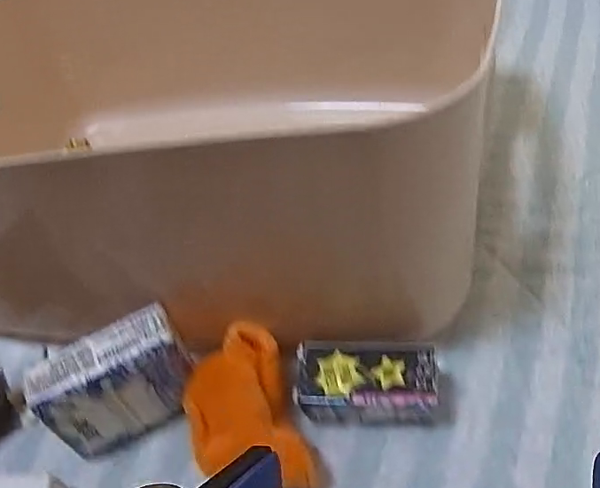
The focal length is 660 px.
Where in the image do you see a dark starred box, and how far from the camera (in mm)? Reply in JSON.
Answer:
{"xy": [373, 382], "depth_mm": 230}

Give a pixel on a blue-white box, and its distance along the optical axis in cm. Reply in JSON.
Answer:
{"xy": [110, 389], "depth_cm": 23.5}

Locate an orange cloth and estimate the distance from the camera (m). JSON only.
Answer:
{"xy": [243, 403], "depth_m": 0.230}

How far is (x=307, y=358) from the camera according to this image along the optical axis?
0.243 meters

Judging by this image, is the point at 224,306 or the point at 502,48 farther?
the point at 502,48

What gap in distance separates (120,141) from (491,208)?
0.789ft

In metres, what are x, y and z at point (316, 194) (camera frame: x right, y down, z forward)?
(0.005, -0.014, 0.194)

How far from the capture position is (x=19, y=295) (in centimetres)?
26.8

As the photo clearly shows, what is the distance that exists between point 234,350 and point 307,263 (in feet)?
0.157

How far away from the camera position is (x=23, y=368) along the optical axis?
0.294 metres

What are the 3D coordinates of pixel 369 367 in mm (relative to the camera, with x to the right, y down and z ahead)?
(24, 44, 234)

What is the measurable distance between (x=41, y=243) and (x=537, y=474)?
0.199 m

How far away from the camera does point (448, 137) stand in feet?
0.611

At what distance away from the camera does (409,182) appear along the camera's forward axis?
19.1cm

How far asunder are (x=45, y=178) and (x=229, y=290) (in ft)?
0.251

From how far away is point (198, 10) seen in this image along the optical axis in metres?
0.369

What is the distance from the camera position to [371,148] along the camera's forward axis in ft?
0.591

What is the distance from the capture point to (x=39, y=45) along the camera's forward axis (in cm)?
38.8

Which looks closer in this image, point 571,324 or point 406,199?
point 406,199

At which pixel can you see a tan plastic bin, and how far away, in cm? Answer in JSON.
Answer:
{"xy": [203, 208], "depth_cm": 20.5}
